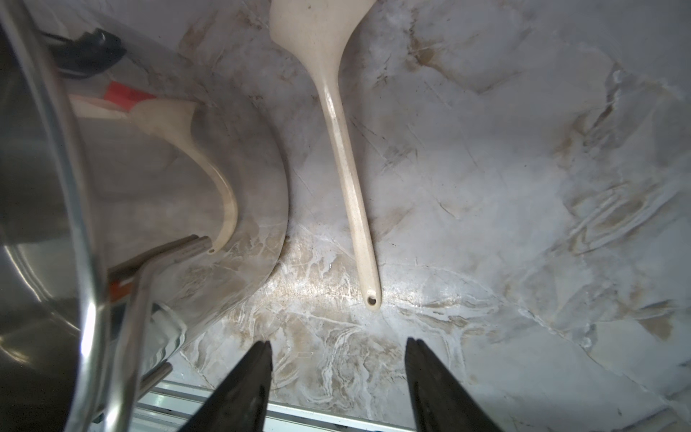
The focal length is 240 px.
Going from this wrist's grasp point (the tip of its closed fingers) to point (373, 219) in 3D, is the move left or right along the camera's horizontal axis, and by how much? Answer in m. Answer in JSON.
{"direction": "right", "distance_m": 0.030}

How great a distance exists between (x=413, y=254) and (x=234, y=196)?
0.515 feet

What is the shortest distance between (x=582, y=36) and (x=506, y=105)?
0.193 ft

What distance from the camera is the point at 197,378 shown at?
31.4 cm

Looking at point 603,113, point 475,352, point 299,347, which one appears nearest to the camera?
point 603,113

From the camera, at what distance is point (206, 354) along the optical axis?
0.30m

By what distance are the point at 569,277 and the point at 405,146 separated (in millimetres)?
163

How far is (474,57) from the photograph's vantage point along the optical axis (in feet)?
0.61

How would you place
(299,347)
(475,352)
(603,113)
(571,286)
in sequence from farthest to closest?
1. (299,347)
2. (475,352)
3. (571,286)
4. (603,113)

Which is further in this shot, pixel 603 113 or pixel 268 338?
pixel 268 338

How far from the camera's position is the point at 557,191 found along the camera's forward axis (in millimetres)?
185

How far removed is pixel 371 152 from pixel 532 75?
129 mm

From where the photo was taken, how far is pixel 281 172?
0.769 feet

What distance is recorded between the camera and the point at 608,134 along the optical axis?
17.2 cm

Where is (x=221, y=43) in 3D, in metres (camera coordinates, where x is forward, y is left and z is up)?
(0.240, 0.118, 0.158)

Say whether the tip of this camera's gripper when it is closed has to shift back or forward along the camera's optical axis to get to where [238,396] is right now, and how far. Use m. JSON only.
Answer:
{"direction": "back", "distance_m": 0.030}

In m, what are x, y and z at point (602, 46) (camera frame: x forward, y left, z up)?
(0.166, -0.181, 0.108)

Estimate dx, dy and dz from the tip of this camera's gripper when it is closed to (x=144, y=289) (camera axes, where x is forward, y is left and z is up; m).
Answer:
(0.004, 0.081, 0.022)

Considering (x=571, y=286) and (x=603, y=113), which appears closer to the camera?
(x=603, y=113)

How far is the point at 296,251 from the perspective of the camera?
0.25m

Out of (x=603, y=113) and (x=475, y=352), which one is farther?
(x=475, y=352)

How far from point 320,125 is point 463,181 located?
0.13 m

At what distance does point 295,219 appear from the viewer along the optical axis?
0.809 ft

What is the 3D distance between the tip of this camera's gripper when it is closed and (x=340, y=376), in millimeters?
198

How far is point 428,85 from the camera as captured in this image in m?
0.20

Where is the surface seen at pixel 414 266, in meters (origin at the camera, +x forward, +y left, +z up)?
(0.223, -0.068, -0.045)

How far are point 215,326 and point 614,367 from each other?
1.263 ft
